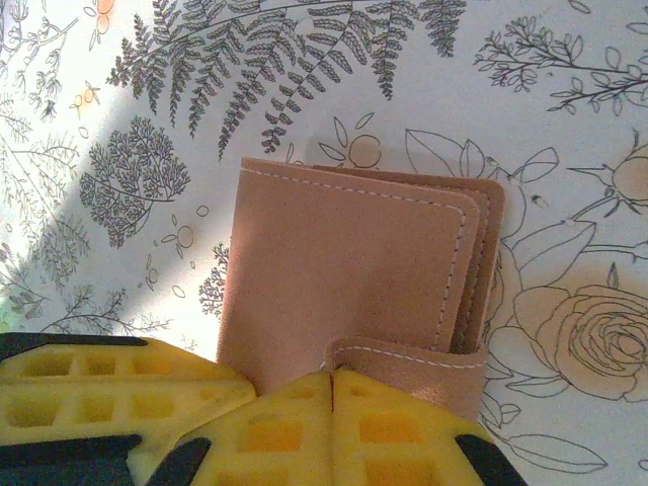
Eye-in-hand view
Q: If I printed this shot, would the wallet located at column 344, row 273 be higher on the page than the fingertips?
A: Yes.
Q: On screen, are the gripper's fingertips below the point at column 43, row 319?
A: Yes.
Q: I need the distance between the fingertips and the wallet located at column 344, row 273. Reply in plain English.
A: The straight-line distance between the gripper tips and the wallet located at column 344, row 273 is 1.1 in.
